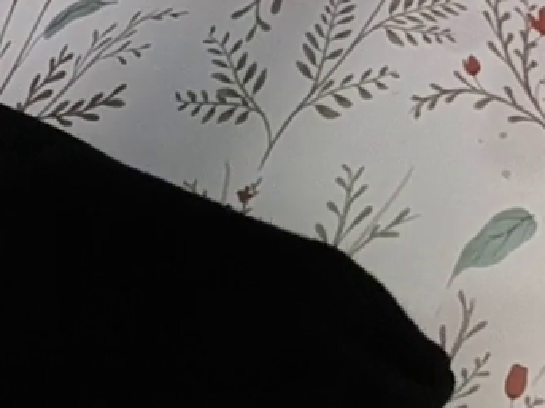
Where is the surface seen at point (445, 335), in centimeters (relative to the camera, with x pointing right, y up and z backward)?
(4.0, -3.1, -12.0)

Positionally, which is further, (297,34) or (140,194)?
(297,34)

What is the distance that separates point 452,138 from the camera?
136 mm

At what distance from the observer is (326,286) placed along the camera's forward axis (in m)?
0.123

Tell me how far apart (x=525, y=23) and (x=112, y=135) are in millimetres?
128

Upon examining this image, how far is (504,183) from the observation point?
0.130 meters

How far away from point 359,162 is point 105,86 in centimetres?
8.1

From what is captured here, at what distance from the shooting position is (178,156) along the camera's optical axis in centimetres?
14.6

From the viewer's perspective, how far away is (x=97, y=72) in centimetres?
16.1

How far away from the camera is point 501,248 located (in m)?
0.125

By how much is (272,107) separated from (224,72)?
0.019 m

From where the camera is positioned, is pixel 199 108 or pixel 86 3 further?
pixel 86 3

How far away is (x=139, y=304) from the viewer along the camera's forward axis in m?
0.126

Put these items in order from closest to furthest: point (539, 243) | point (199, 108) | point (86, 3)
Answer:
1. point (539, 243)
2. point (199, 108)
3. point (86, 3)

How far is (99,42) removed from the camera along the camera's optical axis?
16.5 cm

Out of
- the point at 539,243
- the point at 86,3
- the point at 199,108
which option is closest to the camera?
the point at 539,243

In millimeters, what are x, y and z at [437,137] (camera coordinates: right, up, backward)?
(43, 17, -137)

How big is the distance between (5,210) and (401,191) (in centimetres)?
10.6

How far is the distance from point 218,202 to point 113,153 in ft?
0.128

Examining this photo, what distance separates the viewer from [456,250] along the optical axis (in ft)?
0.415

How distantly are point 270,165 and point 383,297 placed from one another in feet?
0.149

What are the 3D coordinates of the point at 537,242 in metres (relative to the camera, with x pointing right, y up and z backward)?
(0.066, -0.010, -0.124)
